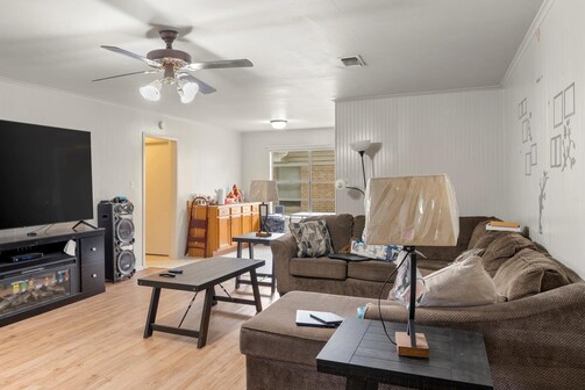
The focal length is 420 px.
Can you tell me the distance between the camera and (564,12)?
2398 mm

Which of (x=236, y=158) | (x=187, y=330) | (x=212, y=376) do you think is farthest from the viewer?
(x=236, y=158)

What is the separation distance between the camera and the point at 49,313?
3988 mm

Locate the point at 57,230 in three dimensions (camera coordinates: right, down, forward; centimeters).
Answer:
(-273, 41, 465)

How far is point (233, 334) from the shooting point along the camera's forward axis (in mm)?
3535

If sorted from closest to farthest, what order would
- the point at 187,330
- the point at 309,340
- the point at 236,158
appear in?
the point at 309,340 → the point at 187,330 → the point at 236,158

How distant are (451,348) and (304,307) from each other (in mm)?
1155

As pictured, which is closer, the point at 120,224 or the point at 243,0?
the point at 243,0

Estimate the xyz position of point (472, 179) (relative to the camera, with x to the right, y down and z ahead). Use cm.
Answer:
(215, -19, 519)

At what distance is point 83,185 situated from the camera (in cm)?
467

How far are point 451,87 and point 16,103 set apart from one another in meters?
4.89

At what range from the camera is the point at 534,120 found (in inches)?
127

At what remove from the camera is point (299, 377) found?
231 cm

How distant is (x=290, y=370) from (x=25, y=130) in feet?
11.7

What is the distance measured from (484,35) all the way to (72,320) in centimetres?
430

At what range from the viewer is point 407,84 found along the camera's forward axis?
15.8 feet

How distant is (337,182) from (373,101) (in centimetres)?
117

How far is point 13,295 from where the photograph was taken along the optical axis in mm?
3750

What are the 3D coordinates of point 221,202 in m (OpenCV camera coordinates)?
(-1.35, 0.14, 7.81)

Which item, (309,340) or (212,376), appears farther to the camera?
(212,376)

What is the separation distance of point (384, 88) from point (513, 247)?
272 centimetres

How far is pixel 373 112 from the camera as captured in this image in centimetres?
556

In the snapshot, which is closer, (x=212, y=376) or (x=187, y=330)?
(x=212, y=376)
